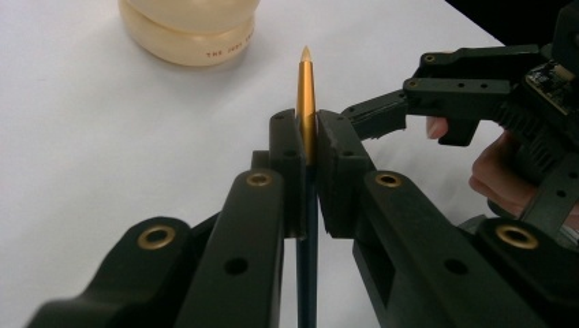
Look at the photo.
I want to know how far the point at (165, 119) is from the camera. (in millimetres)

211

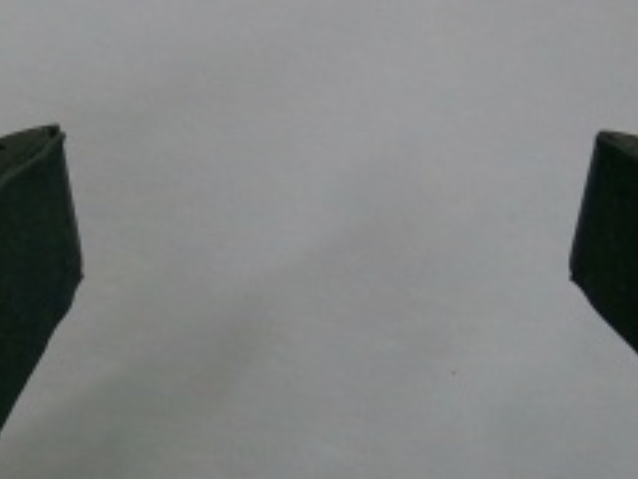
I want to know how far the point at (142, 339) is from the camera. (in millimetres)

142

